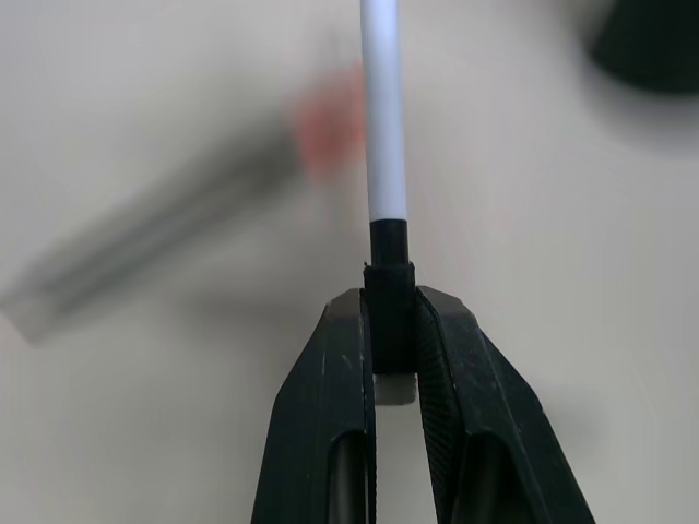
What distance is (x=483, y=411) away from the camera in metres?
0.061

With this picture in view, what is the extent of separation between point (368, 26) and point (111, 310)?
0.116 metres

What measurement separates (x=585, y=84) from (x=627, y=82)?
0.048 feet

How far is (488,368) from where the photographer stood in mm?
68

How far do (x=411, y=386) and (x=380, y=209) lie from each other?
39mm

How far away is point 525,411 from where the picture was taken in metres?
0.062

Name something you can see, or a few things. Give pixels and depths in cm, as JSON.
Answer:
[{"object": "white marker", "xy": [383, 121], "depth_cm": 9.3}]

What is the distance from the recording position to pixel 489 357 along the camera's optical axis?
69 millimetres

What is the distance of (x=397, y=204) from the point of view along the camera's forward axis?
0.309 feet

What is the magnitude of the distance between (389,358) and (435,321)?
1.7cm

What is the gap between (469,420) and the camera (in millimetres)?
60

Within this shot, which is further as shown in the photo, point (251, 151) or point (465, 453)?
point (251, 151)

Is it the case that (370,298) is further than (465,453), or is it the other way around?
(370,298)

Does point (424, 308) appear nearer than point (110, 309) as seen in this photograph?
Yes

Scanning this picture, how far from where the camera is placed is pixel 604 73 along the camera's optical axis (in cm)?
16.4

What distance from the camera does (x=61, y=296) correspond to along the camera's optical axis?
0.468 ft

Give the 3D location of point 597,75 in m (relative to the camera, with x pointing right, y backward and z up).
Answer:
(0.096, -0.165, 0.074)

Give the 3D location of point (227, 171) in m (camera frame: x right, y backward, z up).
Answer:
(-0.043, -0.152, 0.033)
